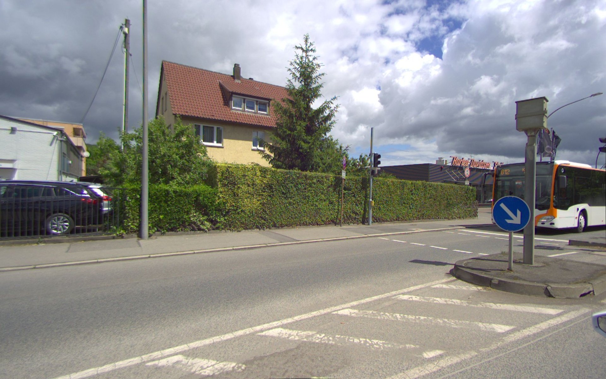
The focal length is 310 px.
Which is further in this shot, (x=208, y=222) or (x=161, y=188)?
(x=208, y=222)

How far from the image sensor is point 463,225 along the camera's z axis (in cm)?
1442

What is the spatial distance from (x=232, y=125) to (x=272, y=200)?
14.2 metres

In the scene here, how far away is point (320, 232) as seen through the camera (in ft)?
35.4

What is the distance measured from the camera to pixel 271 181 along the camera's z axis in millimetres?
11285

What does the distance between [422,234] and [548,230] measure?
6.43 m

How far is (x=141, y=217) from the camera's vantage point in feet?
29.0

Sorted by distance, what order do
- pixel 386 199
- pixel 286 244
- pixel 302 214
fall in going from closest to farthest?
1. pixel 286 244
2. pixel 302 214
3. pixel 386 199

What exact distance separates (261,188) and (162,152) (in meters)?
3.41

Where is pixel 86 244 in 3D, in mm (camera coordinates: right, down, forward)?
(-5357, 1244, 7585)

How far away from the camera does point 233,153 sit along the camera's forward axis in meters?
23.9

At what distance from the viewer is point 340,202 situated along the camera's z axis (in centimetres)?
1314

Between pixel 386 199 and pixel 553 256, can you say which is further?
pixel 386 199

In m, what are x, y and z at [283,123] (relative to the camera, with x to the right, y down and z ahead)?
(-1.15, -3.45, 16.45)

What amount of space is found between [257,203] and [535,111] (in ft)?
26.9

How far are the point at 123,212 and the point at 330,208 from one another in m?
7.51

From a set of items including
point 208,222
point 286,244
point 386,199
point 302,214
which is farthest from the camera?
point 386,199

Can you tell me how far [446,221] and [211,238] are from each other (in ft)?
38.2

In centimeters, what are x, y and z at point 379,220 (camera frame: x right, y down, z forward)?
(356, 131, 1481)

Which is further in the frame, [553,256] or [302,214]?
[302,214]

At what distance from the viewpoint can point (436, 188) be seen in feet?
56.5

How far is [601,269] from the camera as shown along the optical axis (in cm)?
553

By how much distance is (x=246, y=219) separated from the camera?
10886mm
